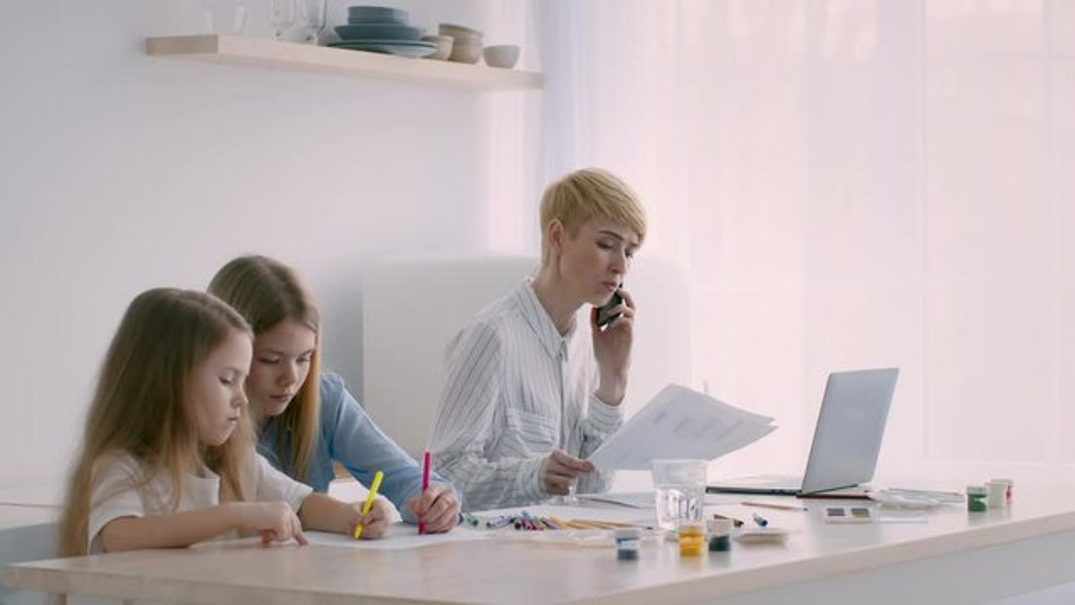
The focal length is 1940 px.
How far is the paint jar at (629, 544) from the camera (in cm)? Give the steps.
Edge pixels: (627, 528), (627, 561)
True size ~ 3.9 cm
Apparent size = 561 - 528 = 33 px
Distance from the camera = focal length * true size / apparent size = 1940 * 3.9 / 33 = 229.3 cm
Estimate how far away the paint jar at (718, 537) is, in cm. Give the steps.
Edge pixels: (719, 518), (719, 552)
True size ~ 4.2 cm
Apparent size = 552 - 518 = 34 px
Distance from the camera = focal length * true size / apparent size = 1940 * 4.2 / 34 = 239.6 cm
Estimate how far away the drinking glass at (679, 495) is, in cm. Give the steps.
Edge pixels: (677, 459), (677, 530)
True size ~ 9.7 cm
Apparent size = 530 - 459 = 71 px
Distance from the camera = focal length * true size / apparent size = 1940 * 9.7 / 71 = 265.0 cm
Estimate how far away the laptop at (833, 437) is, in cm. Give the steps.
Edge pixels: (708, 490), (898, 369)
True size ~ 38.0 cm
Apparent size = sqrt((898 - 708)**2 + (490 - 369)**2) = 225 px
Distance from the camera = focal length * true size / apparent size = 1940 * 38.0 / 225 = 327.6 cm
